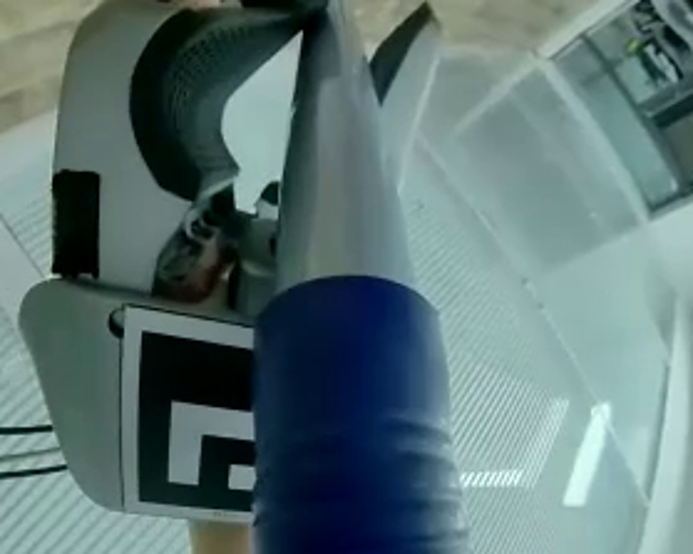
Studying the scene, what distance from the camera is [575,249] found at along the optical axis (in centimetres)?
187.6

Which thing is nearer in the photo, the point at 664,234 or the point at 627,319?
the point at 627,319

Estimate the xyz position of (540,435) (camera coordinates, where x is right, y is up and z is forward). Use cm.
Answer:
(66.4, -50.2, 109.2)

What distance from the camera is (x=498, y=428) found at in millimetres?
1005

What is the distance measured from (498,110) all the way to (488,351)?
162.2 centimetres

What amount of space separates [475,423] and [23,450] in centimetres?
106.1

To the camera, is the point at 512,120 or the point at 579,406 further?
the point at 512,120

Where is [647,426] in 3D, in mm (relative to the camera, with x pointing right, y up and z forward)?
(1691, -707, 1623)

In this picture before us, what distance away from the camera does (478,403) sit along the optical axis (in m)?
1.01

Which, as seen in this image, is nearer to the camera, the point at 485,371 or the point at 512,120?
the point at 485,371

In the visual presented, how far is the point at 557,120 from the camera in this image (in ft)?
9.19

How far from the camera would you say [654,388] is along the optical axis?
185.8 centimetres

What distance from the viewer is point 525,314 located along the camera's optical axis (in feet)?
4.39

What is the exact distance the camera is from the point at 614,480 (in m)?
1.25

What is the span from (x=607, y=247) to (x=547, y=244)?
88.9 centimetres

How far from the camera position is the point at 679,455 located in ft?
5.86

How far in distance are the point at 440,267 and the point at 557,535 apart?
99.3cm

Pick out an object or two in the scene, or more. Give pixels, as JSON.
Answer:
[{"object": "ribbed blue grip sleeve", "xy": [361, 520]}]
